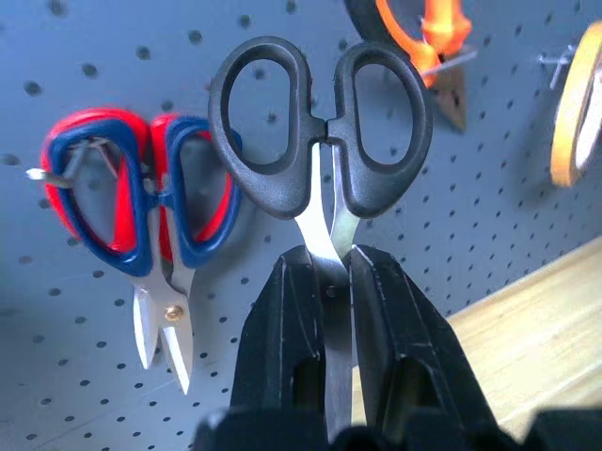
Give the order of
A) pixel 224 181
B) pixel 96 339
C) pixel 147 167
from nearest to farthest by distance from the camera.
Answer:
pixel 147 167 → pixel 224 181 → pixel 96 339

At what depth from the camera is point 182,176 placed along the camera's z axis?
0.574ft

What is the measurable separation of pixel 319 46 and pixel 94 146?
0.120m

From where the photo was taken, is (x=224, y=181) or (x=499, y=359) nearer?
(x=224, y=181)

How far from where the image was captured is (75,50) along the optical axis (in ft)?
0.513

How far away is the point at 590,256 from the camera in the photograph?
1.258 feet

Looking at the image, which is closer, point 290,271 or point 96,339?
point 290,271

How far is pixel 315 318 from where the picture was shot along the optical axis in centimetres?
6.9

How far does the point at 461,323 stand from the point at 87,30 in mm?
362

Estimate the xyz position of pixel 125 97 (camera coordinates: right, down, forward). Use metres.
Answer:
(-0.081, -0.061, 0.171)

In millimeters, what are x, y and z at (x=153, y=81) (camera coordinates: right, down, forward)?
(-69, -69, 172)

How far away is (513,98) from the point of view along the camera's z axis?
255 mm

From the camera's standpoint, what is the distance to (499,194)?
0.301 meters

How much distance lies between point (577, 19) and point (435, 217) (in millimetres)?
159

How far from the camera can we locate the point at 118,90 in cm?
16.9

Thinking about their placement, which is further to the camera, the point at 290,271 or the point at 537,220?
the point at 537,220

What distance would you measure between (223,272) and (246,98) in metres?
0.111

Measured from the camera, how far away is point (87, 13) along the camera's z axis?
0.152 m

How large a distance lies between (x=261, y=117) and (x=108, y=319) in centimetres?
15.5

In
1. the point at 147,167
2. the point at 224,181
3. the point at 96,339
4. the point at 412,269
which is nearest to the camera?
the point at 147,167

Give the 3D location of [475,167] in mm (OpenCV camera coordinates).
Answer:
(131, -45, 276)

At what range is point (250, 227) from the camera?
0.231m

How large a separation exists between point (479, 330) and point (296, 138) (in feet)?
1.065
